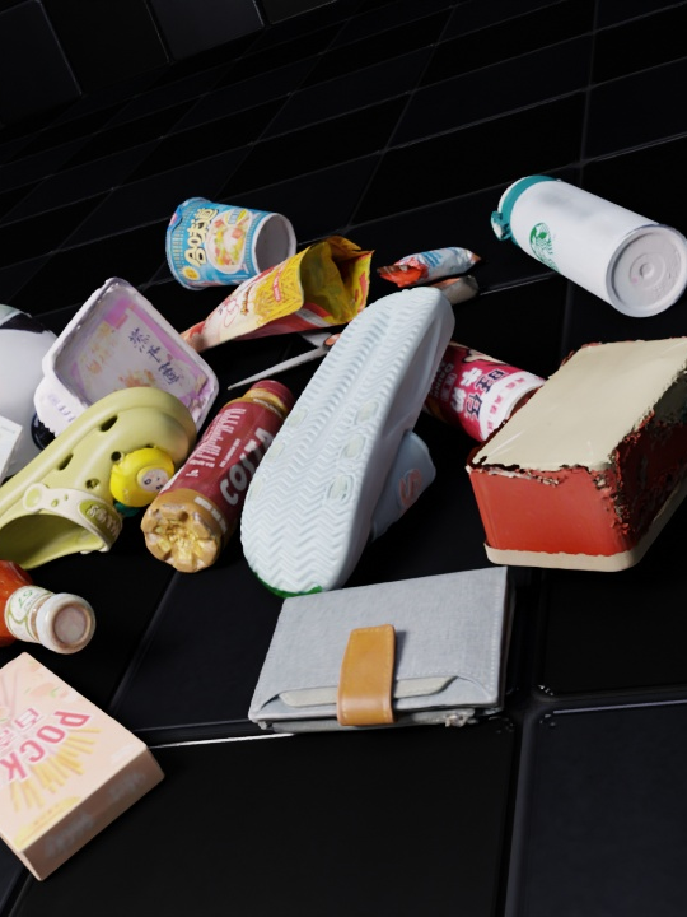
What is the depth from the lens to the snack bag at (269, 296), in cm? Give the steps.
Opposite edges: (193, 349), (371, 251)
True size across the view ≈ 18.3 cm
Size in pixels = sqrt((371 - 193)^2 + (349 - 251)^2) = 203 px
Focal length ≈ 1170 px
Depth = focal length * true size / size in pixels = 1170 * 18.3 / 203 = 105.5 cm
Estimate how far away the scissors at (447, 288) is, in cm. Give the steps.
Opposite edges: (230, 385), (477, 286)
True size across the view ≈ 22.3 cm
Size in pixels = sqrt((477 - 230)^2 + (385 - 286)^2) = 266 px
Depth = focal length * true size / size in pixels = 1170 * 22.3 / 266 = 98.1 cm
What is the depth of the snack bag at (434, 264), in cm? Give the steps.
Opposite edges: (380, 276), (479, 257)
True size across the view ≈ 8.8 cm
Size in pixels = sqrt((479 - 380)^2 + (276 - 257)^2) = 101 px
Depth = focal length * true size / size in pixels = 1170 * 8.8 / 101 = 101.9 cm
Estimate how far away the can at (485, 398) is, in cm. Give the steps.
Opposite edges: (448, 344), (544, 384)
True size across the view ≈ 6.9 cm
Size in pixels = sqrt((544 - 448)^2 + (384 - 344)^2) = 104 px
Depth = focal length * true size / size in pixels = 1170 * 6.9 / 104 = 77.6 cm
